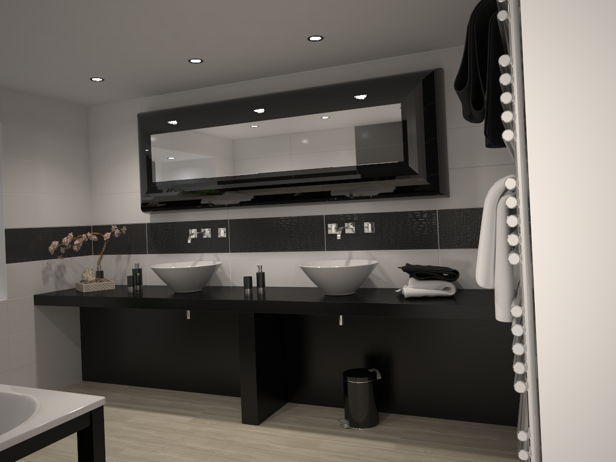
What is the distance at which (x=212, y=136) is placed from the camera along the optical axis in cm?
419

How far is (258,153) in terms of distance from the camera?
402cm

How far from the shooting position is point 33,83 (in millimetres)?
4179

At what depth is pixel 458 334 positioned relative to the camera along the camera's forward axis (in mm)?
3529

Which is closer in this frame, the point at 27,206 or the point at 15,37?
the point at 15,37

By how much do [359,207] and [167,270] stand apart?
1.51 meters

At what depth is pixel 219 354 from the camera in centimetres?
426

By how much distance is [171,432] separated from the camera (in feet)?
11.6

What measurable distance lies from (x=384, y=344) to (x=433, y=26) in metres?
2.13

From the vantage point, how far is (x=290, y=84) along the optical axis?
13.8 feet

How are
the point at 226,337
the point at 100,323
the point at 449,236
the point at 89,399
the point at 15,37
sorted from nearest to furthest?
1. the point at 89,399
2. the point at 15,37
3. the point at 449,236
4. the point at 226,337
5. the point at 100,323

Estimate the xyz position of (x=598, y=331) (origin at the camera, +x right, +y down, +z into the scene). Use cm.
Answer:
(38, 15, 70)

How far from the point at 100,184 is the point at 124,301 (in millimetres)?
1444

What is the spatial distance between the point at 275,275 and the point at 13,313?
210 centimetres

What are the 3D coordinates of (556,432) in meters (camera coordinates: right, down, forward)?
(0.34, 0.30, 0.72)

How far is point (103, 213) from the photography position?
4972 mm

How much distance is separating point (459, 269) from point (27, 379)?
3.52 meters

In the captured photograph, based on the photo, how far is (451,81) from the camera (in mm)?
3716

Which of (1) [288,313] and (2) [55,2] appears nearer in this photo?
(2) [55,2]

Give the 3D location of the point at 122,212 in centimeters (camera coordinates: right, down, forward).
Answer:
(-170, -1, 488)

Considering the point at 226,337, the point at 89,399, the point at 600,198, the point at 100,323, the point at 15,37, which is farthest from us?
the point at 100,323

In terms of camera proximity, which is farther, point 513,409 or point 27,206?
point 27,206

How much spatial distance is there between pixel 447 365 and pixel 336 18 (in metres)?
2.32
